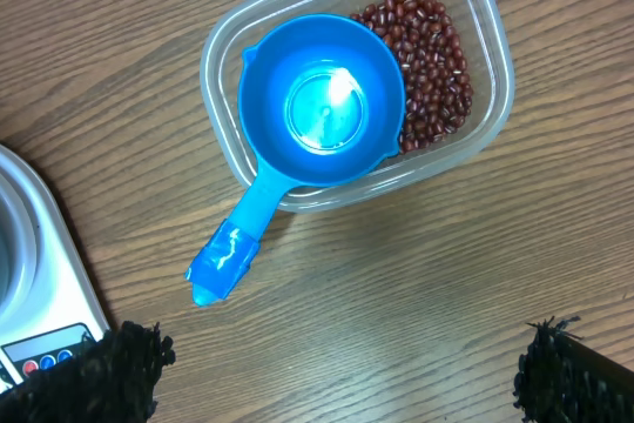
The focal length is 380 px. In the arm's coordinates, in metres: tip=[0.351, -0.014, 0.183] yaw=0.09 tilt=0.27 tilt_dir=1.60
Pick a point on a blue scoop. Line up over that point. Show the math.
Blue scoop: pixel (322, 86)
Spot straight below the gripper: (344, 217)
Gap right in the picture ≈ -0.012 m
Gap up in the picture ≈ 0.086 m
Picture right, in the arm's axes = (cos(yaw), sin(yaw)) = (cos(0.09), sin(0.09)) = (0.996, 0.090)
Picture up, in the arm's axes = (-sin(yaw), cos(yaw)) = (-0.090, 0.996)
Move = gap right × picture right + gap up × picture up = -0.012 × (0.996, 0.090) + 0.086 × (-0.090, 0.996) = (-0.020, 0.085) m
New position = tip + move = (0.351, -0.014) + (-0.020, 0.085) = (0.331, 0.071) m
Distance to move = √((-0.020)² + 0.085²) = 0.087 m
Lined up already (within 0.02 m)? 0.087 ≥ 0.02, so no
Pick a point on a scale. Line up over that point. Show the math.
Scale: pixel (29, 340)
Spot straight below the gripper: (344, 217)
Gap right in the picture ≈ -0.231 m
Gap up in the picture ≈ -0.089 m
Picture right, in the arm's axes = (cos(yaw), sin(yaw)) = (cos(0.09), sin(0.09)) = (0.996, 0.090)
Picture up, in the arm's axes = (-sin(yaw), cos(yaw)) = (-0.090, 0.996)
Move = gap right × picture right + gap up × picture up = -0.231 × (0.996, 0.090) + (-0.089) × (-0.090, 0.996) = (-0.222, -0.109) m
New position = tip + move = (0.351, -0.014) + (-0.222, -0.109) = (0.129, -0.123) m
Distance to move = √((-0.222)² + (-0.109)²) = 0.247 m
Lined up already (within 0.02 m)? 0.247 ≥ 0.02, so no
